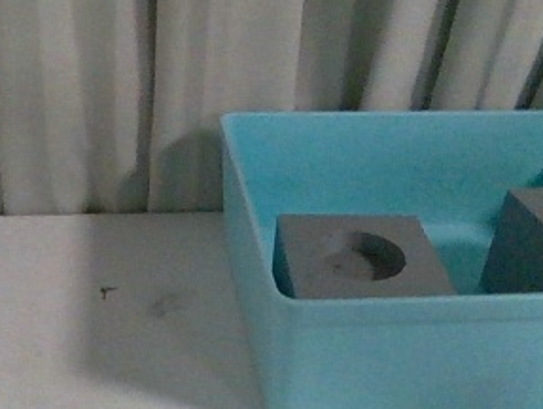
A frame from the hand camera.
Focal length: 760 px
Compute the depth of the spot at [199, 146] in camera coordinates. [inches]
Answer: 23.8 in
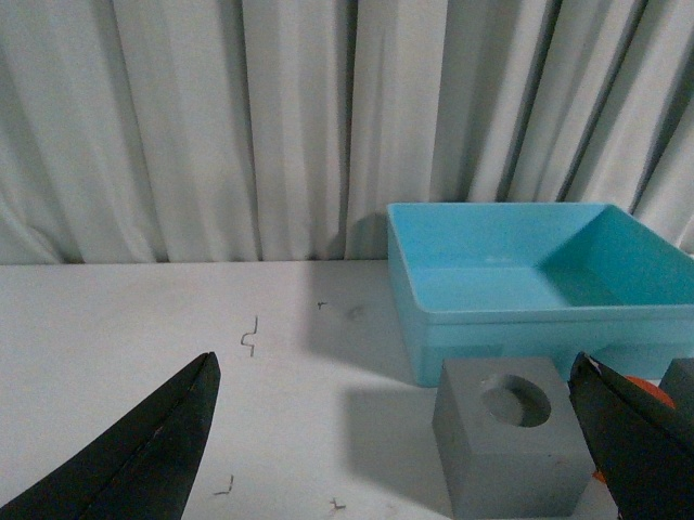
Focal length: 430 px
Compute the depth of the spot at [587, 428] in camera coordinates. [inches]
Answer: 3.7 in
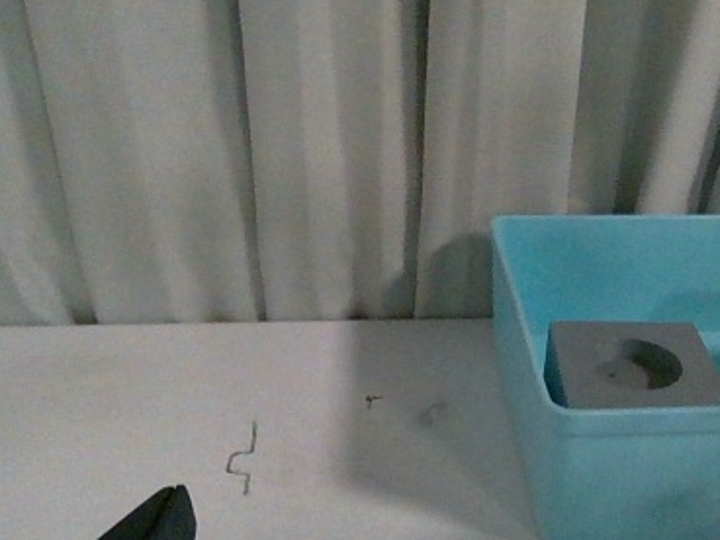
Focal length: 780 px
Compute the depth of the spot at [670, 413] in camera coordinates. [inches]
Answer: 13.9 in
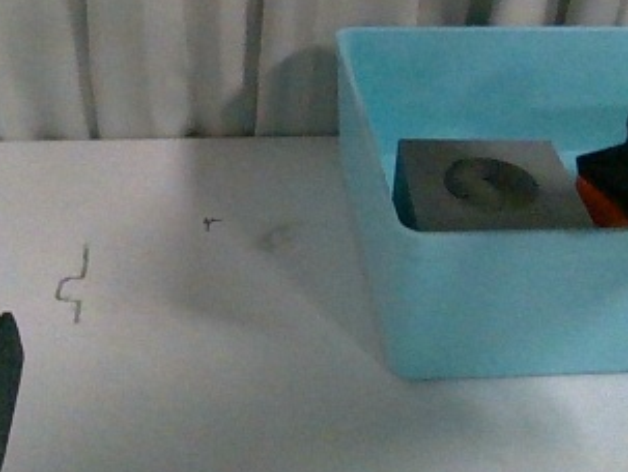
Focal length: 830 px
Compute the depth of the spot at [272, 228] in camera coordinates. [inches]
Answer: 21.5 in
